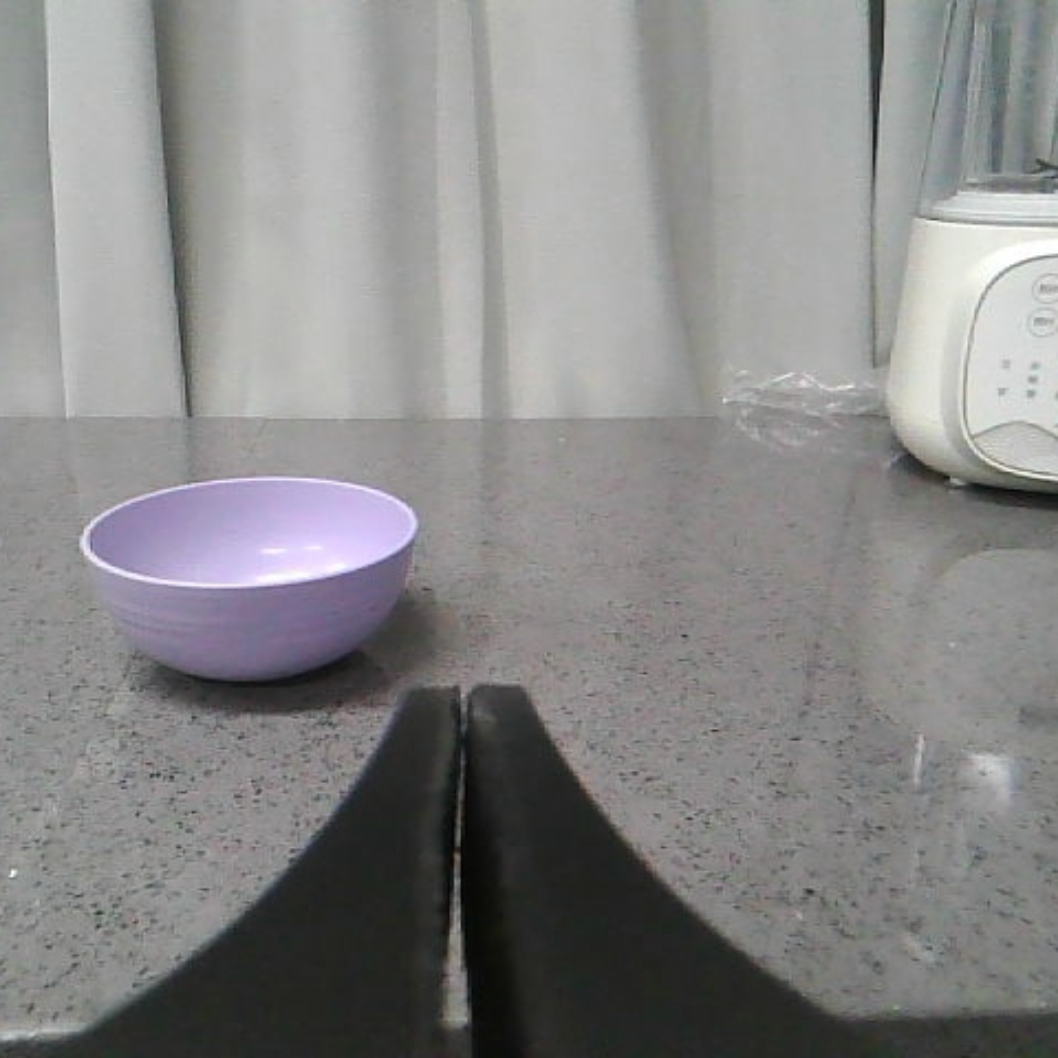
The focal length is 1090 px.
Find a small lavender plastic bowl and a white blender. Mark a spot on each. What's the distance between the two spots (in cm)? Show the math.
Small lavender plastic bowl: pixel (234, 594), depth ≈ 38.6 cm
White blender: pixel (1032, 342), depth ≈ 63.2 cm
Offset across the image ≈ 42.3 cm
Depth offset = 63.2 − 38.6 = 24.6 cm
Distance = √(offset across the image² + depth offset²) = √(42.3² + 24.6²) = 48.9 cm
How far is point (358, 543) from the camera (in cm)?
49.3
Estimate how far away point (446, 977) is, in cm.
6.7
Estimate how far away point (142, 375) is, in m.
0.865
